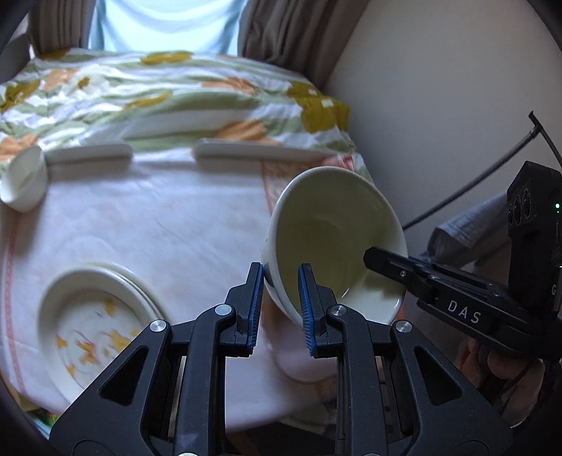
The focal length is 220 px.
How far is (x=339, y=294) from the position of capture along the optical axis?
0.535ft

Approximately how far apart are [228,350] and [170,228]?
22.8cm

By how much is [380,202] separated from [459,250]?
26.7 cm

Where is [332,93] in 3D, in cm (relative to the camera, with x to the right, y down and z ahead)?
(31.1, -73.9, 115.3)

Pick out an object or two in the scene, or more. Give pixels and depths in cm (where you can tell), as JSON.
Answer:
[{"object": "large cream bowl", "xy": [334, 241], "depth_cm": 17.3}, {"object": "table", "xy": [158, 218], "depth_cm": 25.5}, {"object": "small white bowl", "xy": [23, 182]}]

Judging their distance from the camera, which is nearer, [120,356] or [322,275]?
[120,356]

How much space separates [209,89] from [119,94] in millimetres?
393

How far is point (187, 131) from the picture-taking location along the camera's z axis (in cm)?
57.1

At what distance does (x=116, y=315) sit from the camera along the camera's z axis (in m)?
0.159

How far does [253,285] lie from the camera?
9.5 cm

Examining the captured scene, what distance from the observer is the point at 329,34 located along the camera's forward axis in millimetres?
900

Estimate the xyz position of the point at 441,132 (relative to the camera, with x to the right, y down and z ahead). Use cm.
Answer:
(58.6, -30.1, 59.4)

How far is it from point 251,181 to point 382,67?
3.138 feet

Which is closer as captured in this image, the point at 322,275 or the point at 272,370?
the point at 322,275

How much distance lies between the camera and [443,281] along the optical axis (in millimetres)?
85

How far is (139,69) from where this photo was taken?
24.92 inches

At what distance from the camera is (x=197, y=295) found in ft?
0.747

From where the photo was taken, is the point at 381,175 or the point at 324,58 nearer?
the point at 381,175
